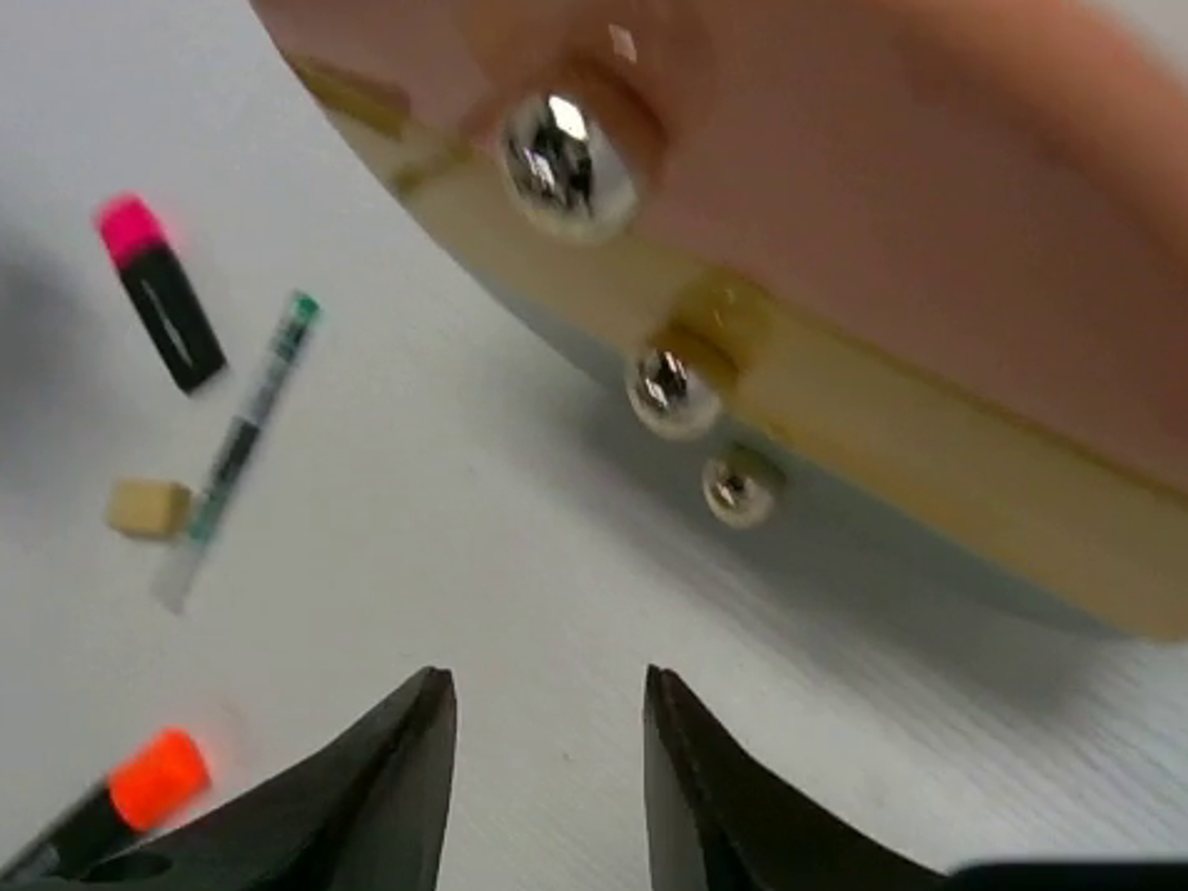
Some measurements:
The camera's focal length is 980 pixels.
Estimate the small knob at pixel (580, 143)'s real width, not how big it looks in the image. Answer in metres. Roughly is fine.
0.02 m or so.

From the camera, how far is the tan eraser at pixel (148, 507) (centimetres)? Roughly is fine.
It's about 41 cm away.

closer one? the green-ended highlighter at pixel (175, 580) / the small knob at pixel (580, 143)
The small knob is closer.

